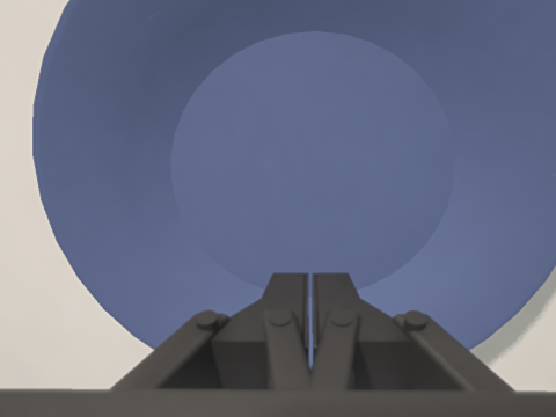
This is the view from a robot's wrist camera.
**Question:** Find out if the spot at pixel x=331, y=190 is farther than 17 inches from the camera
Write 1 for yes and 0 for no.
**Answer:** 0

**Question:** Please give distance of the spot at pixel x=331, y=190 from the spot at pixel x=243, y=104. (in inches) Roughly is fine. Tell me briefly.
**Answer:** ~2 inches

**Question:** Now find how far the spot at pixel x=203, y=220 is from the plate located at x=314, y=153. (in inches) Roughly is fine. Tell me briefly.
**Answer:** Roughly 2 inches in a straight line.

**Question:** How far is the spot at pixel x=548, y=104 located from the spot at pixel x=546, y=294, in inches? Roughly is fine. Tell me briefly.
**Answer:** Approximately 4 inches.

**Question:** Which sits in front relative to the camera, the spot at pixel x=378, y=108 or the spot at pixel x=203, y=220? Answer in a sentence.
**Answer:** The spot at pixel x=378, y=108 is closer to the camera.

